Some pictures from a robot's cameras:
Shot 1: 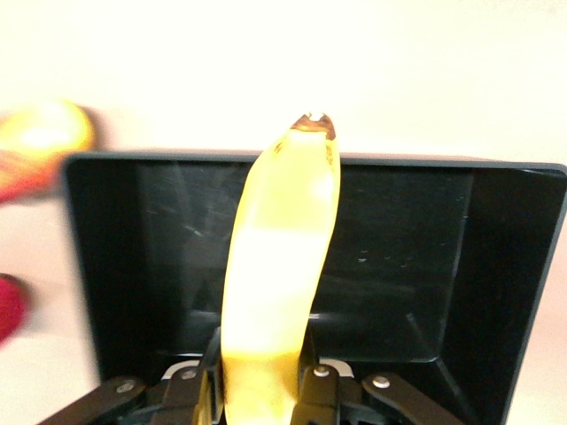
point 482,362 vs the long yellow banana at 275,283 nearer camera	the long yellow banana at 275,283
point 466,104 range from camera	0.293 metres
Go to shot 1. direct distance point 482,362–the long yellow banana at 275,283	0.271 metres
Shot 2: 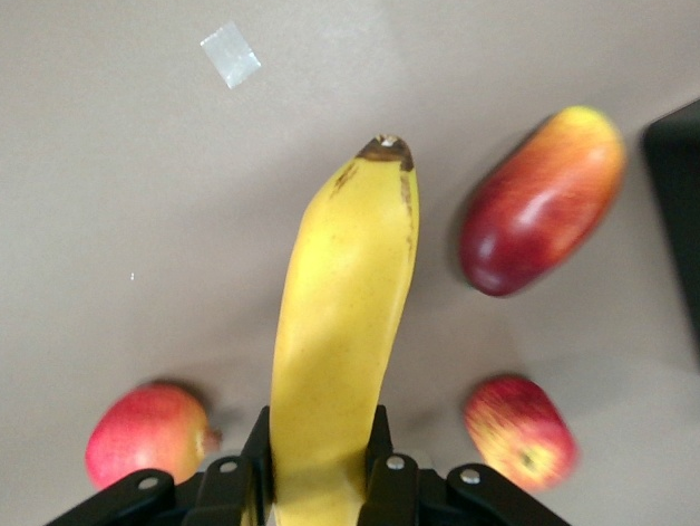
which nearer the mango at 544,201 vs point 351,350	point 351,350
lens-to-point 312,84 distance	0.263 metres
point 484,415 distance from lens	0.301 metres
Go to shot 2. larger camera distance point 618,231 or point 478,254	point 618,231
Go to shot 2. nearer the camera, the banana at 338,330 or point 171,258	the banana at 338,330
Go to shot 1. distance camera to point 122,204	0.281 metres
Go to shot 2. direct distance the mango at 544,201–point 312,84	0.152 metres
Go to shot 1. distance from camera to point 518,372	0.261 metres
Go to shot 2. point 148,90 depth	0.262 metres
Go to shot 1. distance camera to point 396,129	0.300 metres
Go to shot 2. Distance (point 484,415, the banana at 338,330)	0.223 metres
